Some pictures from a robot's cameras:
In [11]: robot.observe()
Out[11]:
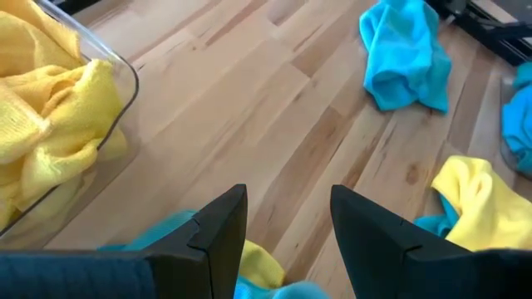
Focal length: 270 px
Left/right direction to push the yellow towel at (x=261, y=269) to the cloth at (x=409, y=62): right.
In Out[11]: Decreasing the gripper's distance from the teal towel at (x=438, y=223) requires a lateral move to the right.
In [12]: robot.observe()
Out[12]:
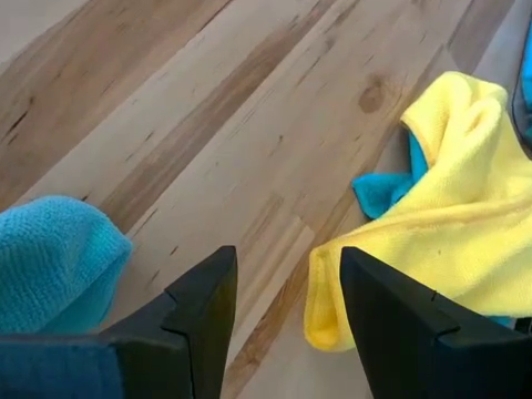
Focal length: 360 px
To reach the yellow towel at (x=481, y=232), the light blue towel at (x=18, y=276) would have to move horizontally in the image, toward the right.
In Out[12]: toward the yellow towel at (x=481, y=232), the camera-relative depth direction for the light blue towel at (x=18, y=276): farther
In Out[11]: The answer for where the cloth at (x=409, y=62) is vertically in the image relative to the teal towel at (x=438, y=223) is up.
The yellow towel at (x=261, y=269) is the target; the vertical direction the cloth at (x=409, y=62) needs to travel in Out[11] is down.
